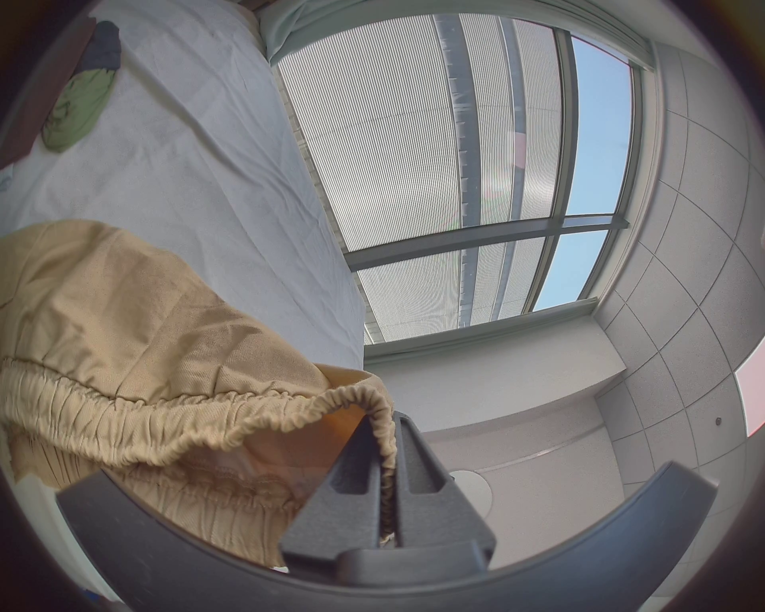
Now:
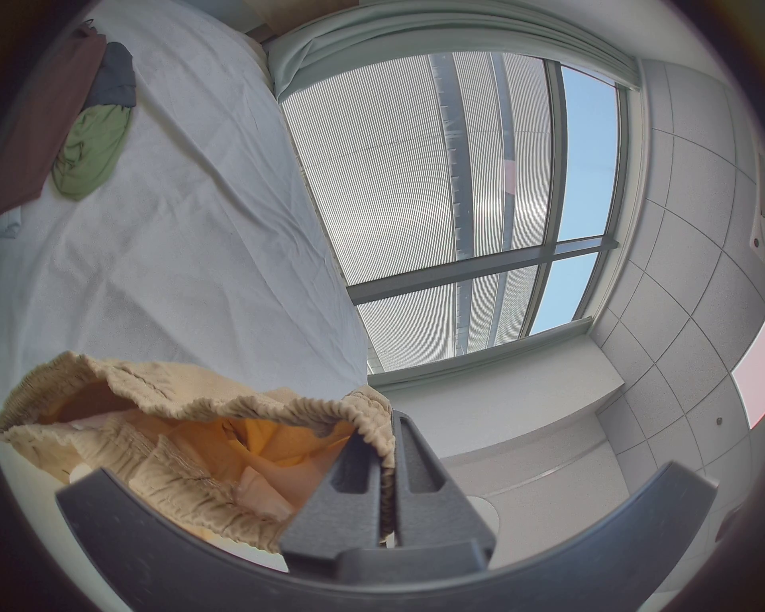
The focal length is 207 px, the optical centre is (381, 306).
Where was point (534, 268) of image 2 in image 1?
[541, 241]
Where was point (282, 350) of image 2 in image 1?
[263, 303]
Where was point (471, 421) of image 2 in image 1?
[469, 396]
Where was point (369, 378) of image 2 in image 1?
[367, 348]
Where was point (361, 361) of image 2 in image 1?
[357, 327]
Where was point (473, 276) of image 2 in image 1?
[479, 245]
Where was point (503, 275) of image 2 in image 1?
[510, 251]
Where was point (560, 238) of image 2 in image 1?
[568, 212]
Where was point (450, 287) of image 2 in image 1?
[451, 255]
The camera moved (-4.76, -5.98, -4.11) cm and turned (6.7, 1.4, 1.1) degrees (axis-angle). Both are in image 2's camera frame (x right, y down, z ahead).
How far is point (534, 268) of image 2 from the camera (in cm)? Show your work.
Same point in image 1: (541, 241)
Lens distortion: too large to triangulate
Depth by eye ~ 148.2 cm
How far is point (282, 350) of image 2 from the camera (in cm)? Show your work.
Same point in image 1: (263, 303)
Lens distortion: too large to triangulate
Depth by eye ~ 50.9 cm
